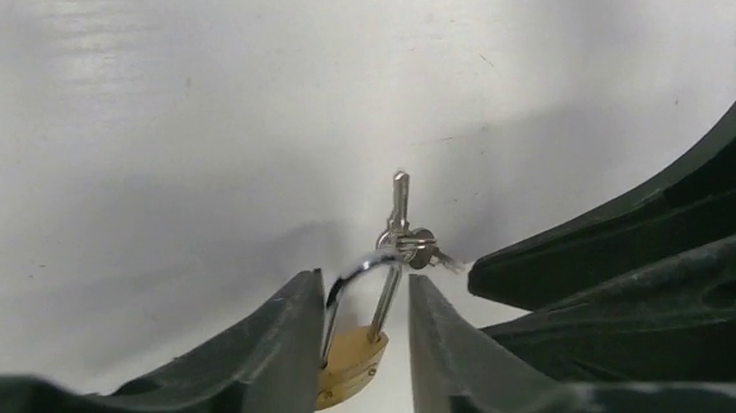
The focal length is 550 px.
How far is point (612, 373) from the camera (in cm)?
14.7
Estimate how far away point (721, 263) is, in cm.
13.1
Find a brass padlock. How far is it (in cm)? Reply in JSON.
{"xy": [352, 350], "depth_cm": 19.5}
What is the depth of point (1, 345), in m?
0.137
